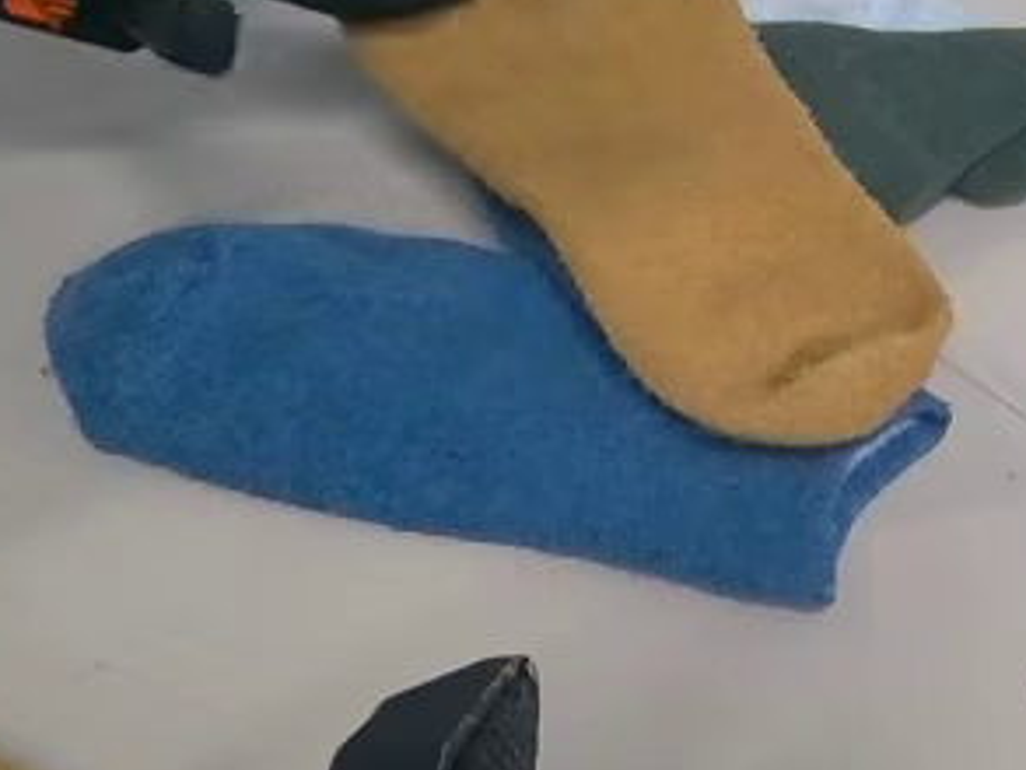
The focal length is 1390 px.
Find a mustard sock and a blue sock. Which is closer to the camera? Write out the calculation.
Mustard sock: at (600, 82), depth ~ 30.7 cm
Blue sock: at (421, 383), depth ~ 25.3 cm
Depths: 25.3 < 30.7
Answer: blue sock
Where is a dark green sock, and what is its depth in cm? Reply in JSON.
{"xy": [936, 117], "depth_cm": 35.8}
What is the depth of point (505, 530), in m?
0.244
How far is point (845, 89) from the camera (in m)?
0.351
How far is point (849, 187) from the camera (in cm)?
29.8
